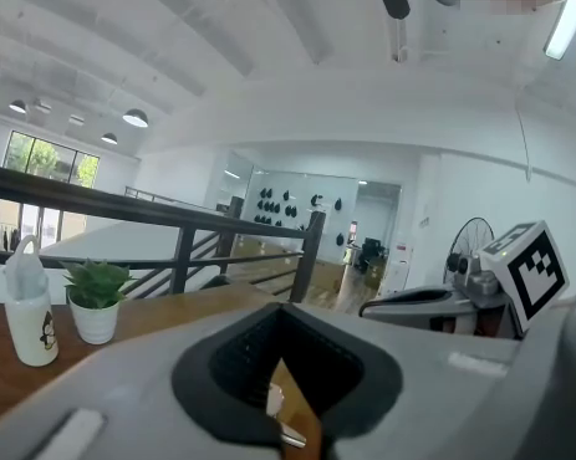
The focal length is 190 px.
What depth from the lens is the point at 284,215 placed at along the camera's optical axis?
4351 mm

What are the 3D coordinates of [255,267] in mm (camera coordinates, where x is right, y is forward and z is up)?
(-657, 3813, -786)

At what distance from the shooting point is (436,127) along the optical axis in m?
1.56

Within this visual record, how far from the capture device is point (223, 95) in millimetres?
3072

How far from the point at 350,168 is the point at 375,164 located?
1.637ft

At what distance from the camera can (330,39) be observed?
5.780 feet

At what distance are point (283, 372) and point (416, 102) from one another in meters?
2.64

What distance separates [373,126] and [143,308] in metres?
2.42

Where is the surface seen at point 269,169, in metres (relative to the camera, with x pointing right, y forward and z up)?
(-0.453, 4.441, 1.480)

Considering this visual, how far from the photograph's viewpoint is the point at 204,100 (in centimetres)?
333.1

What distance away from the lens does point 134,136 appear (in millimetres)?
4247

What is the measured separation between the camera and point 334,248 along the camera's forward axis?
3.81m

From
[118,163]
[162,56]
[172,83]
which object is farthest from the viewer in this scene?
[118,163]

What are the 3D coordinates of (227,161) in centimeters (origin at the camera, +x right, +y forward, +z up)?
(-122.0, 349.0, 137.7)

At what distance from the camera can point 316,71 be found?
7.299ft

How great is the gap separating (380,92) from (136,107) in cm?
541.9

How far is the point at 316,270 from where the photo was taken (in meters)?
3.54

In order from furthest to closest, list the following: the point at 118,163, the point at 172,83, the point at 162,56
the point at 118,163 → the point at 172,83 → the point at 162,56

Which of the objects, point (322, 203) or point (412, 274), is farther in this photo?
point (322, 203)

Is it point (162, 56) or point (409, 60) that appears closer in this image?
point (409, 60)

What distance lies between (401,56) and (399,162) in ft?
6.38

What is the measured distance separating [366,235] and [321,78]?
3.72m

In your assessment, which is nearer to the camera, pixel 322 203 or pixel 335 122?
pixel 335 122
